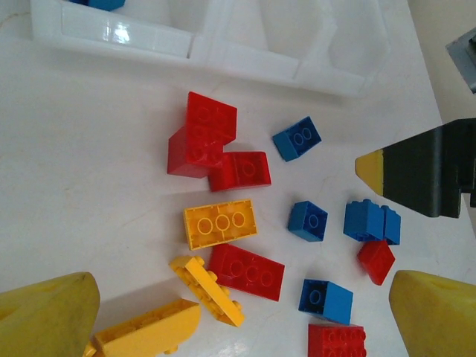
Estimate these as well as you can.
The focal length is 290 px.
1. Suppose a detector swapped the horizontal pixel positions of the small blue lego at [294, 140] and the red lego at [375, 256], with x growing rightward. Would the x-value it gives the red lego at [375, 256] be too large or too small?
too small
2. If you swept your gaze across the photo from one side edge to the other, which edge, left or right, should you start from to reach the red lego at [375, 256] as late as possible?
left
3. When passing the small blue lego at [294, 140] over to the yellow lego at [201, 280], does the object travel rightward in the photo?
no
